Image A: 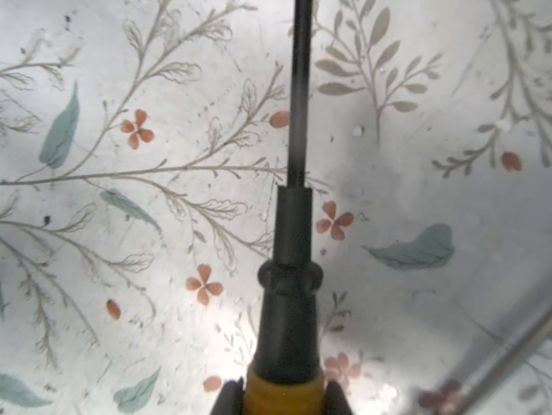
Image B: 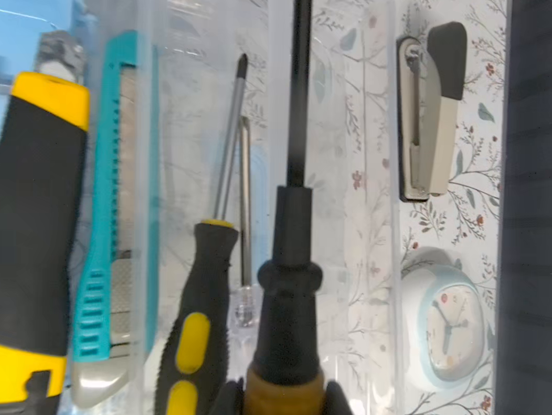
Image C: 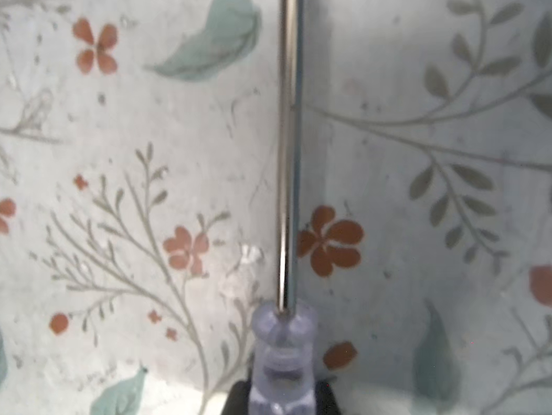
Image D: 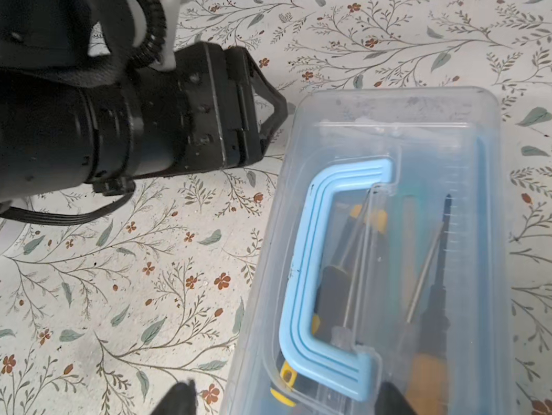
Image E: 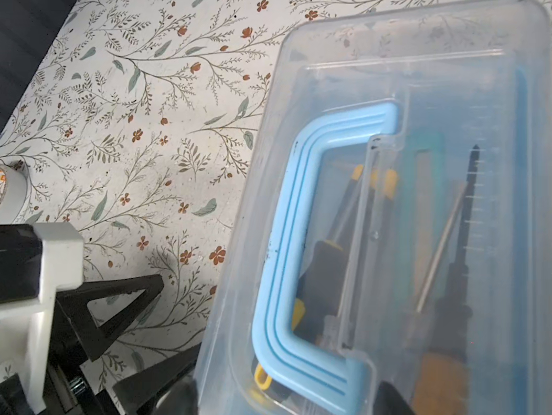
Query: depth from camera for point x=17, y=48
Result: About 23.7 in from the camera.
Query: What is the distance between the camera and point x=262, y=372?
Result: Point x=262, y=372 sits about 6.8 in away.
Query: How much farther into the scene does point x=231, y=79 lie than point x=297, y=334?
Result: by 9.4 in
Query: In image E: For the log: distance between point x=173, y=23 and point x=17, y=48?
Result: Somewhere around 12.5 in.
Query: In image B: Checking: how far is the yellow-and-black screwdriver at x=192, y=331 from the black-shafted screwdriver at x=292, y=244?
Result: They're about 2.7 in apart.
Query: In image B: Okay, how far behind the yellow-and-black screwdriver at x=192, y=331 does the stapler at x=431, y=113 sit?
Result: Roughly 7.4 in farther from the camera.
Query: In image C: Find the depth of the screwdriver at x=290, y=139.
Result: Roughly 3.1 in.
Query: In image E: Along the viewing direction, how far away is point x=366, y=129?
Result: Somewhere near 6.8 in.
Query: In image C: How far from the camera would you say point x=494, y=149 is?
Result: Point x=494, y=149 sits about 2.8 in away.
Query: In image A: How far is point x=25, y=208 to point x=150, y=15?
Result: approx 3.7 in
